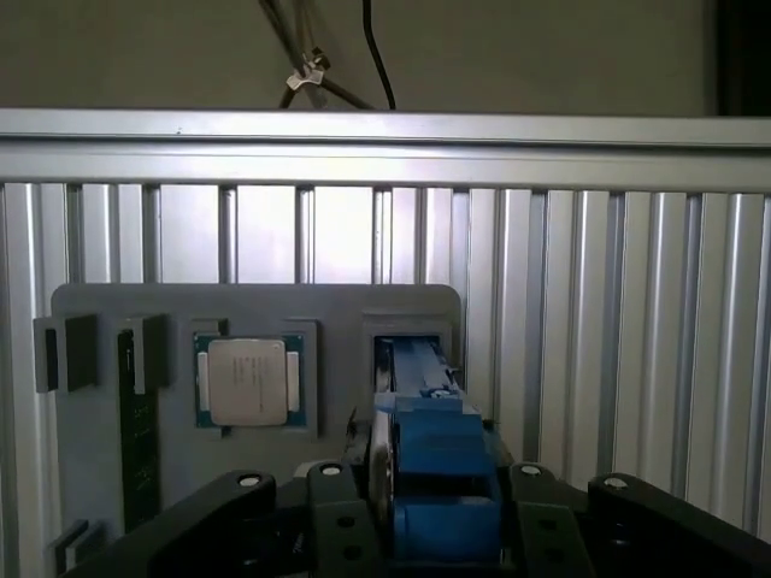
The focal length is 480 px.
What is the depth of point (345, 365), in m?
0.239
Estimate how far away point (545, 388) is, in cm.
24.9
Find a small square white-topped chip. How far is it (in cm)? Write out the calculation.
Position in the image: (247, 367)
Edges: (246, 338), (248, 425)
Size in pixels = sqrt((248 - 246)**2 + (425 - 338)**2) = 87 px
Physical size ~ 4.2 cm
Depth = focal length * physical size / size in pixels = 480 * 4.2 / 87 = 23.2 cm
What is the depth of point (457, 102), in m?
1.025
